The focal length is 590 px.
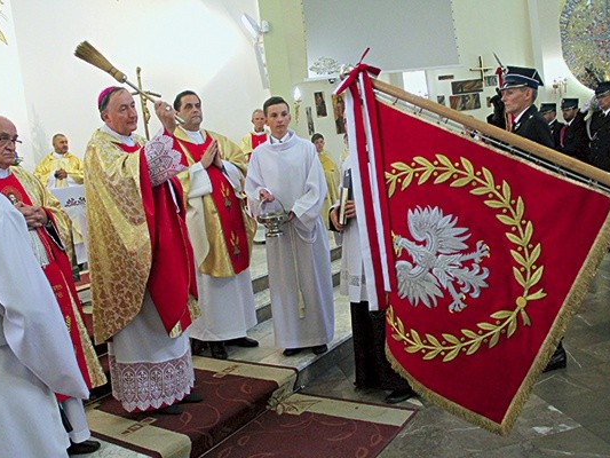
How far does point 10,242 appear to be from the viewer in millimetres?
1759

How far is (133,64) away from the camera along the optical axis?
870 centimetres

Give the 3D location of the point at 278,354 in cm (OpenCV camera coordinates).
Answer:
(-20, 97, 458)

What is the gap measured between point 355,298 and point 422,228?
1.86 m

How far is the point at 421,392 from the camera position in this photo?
2.15m

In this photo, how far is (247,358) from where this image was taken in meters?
4.56

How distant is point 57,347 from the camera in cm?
183

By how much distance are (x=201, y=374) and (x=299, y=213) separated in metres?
1.35

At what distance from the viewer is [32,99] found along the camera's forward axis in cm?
826

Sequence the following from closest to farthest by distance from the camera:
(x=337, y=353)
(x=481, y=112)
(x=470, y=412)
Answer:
(x=470, y=412) → (x=337, y=353) → (x=481, y=112)

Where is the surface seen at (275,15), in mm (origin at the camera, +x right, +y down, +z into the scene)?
(-435, -3116, 8651)

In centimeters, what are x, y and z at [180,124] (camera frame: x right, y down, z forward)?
(-97, -82, 462)

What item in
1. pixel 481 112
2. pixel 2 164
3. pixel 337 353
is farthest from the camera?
pixel 481 112

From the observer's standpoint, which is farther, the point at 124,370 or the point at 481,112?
the point at 481,112

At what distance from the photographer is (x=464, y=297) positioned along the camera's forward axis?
2055mm

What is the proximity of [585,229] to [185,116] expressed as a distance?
3.18 meters

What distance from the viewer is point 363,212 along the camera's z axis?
87.9 inches

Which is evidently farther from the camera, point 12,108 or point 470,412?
point 12,108

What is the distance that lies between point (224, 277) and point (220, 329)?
1.33 feet

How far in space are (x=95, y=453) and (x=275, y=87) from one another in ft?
21.5

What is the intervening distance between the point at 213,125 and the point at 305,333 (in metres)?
5.30

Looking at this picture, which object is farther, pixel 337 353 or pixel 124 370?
pixel 337 353

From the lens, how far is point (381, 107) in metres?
2.20
